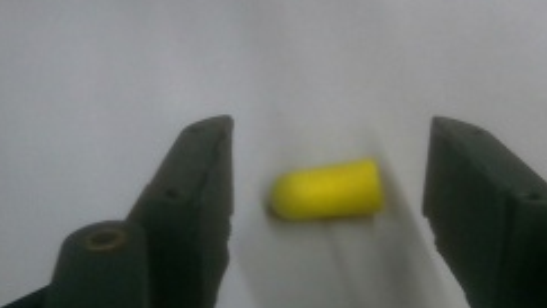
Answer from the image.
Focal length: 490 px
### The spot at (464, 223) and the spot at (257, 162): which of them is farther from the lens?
spot at (257, 162)

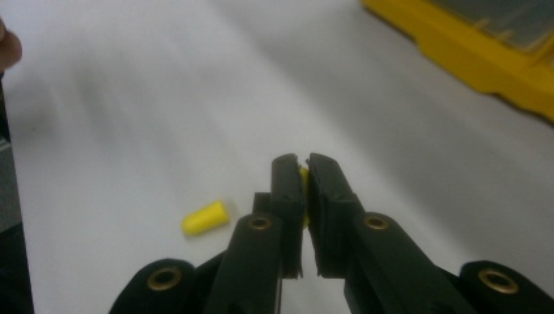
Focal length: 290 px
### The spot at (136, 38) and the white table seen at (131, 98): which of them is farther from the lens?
spot at (136, 38)

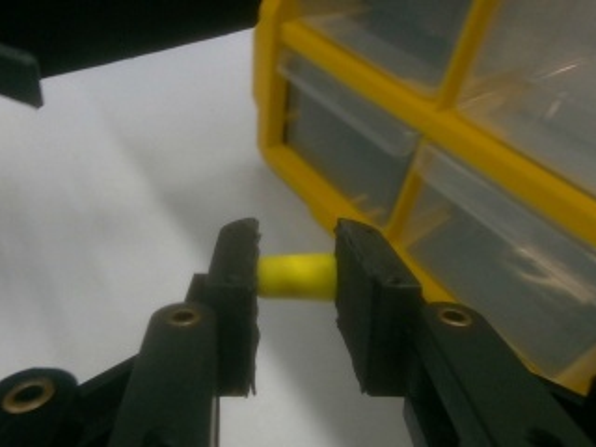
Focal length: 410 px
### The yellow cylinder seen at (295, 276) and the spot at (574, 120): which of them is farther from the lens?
spot at (574, 120)

